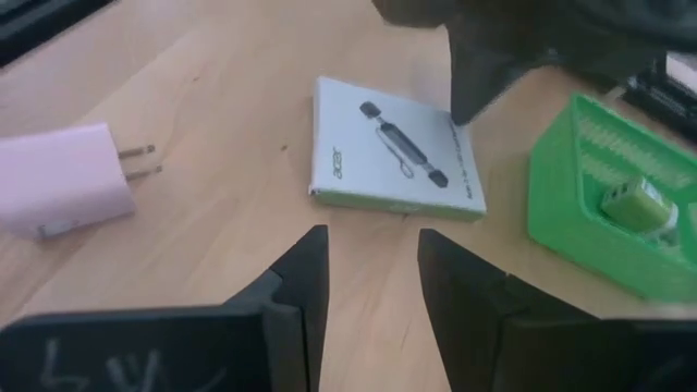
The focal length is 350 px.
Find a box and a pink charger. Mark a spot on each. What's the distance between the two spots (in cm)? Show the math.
Box: at (398, 163), depth ≈ 22.2 cm
Pink charger: at (60, 186), depth ≈ 14.0 cm
Offset in the image plane ≈ 14.8 cm
Depth offset = 22.2 - 14.0 = 8.2 cm
Distance = sqrt(offset in the image plane^2 + depth offset^2) = sqrt(14.8^2 + 8.2^2) = 16.9 cm
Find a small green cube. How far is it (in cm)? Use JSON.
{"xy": [631, 201], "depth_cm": 27.0}
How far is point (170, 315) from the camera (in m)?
0.035
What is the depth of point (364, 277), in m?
0.197
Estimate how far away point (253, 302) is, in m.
0.061
